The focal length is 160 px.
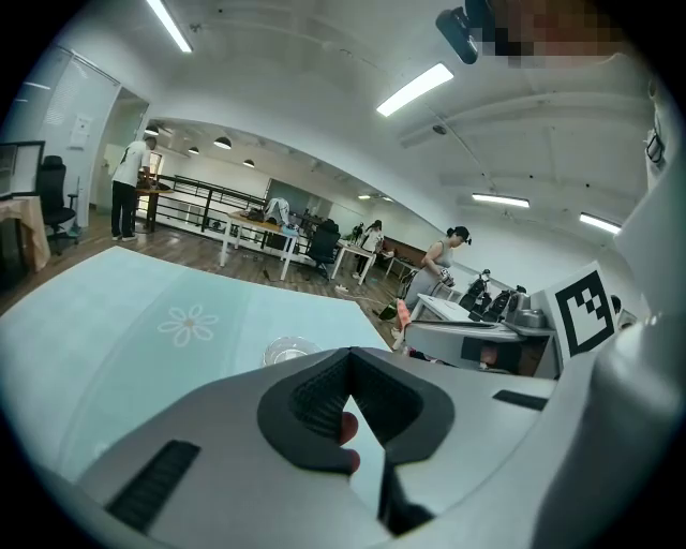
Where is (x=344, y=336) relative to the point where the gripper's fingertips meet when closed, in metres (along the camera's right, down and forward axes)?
(-0.007, 0.164, 0.417)

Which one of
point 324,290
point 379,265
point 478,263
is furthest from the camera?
point 379,265

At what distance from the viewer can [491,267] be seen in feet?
9.879

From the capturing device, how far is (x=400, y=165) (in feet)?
9.823

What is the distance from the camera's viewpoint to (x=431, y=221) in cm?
371.0

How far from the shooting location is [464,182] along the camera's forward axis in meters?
2.915

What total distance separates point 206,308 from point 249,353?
0.196 metres

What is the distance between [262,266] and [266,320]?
2.095 metres

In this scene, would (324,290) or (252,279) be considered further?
(324,290)

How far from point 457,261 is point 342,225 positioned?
3.686 m

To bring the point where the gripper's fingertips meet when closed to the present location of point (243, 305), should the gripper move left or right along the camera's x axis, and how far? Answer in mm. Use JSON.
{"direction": "left", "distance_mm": 325}

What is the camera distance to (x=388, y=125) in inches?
97.40

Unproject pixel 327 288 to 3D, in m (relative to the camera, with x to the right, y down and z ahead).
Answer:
(-0.264, 0.266, 2.524)

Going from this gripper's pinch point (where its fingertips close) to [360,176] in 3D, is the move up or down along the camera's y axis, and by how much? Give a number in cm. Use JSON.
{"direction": "up", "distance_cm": 188.3}

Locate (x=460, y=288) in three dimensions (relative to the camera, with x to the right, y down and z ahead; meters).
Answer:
(2.991, 0.437, 3.647)

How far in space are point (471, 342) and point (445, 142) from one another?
3.594m

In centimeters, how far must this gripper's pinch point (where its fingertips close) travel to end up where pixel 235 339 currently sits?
37.2

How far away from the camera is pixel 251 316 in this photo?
43.0 centimetres

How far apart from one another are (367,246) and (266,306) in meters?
3.228

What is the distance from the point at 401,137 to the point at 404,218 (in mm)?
2896

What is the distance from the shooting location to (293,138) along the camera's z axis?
85.71 inches

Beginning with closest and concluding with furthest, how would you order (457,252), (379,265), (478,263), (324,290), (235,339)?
(235,339)
(324,290)
(478,263)
(457,252)
(379,265)

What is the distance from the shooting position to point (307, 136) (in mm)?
2235

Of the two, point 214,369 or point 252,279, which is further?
point 252,279

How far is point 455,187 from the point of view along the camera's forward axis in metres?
3.201

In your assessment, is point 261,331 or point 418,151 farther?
point 418,151

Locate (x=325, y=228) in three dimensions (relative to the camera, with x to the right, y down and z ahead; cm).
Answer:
(-34.3, -78.4, 286.8)
